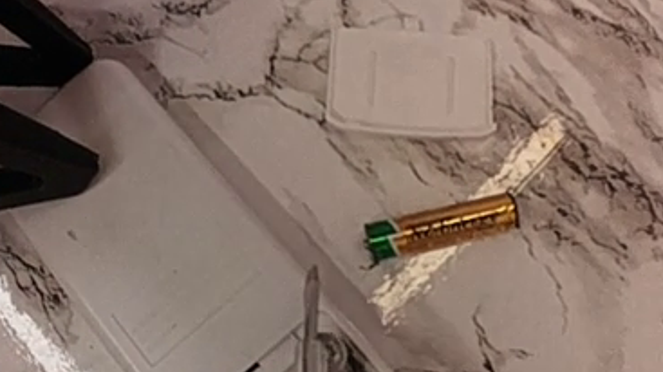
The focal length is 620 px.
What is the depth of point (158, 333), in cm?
15.7
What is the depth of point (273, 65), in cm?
18.3
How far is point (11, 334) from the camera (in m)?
0.179
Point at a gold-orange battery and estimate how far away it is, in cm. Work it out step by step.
Location: (452, 226)
Edge pixels: (367, 244), (517, 210)
Apparent size = √((517 - 367)² + (244 - 210)²) = 154 px
True size ≈ 4.2 cm
Distance from the camera = focal length × true size / apparent size = 620 × 4.2 / 154 = 16.9 cm
